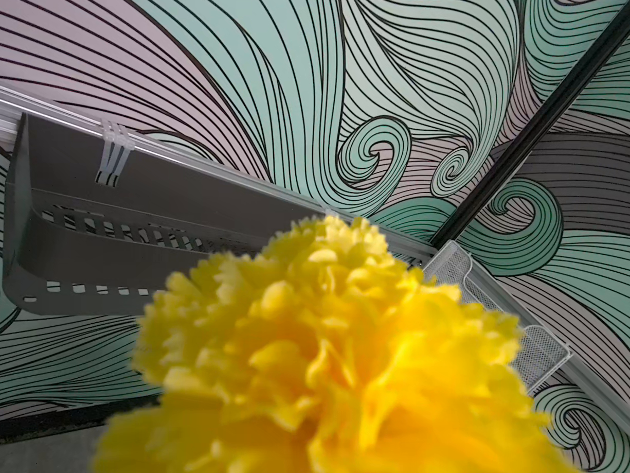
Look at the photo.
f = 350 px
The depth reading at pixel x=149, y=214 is 34.0 cm.
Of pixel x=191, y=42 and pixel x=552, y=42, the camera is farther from pixel x=552, y=42.
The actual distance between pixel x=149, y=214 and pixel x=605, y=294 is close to 71.4 cm.
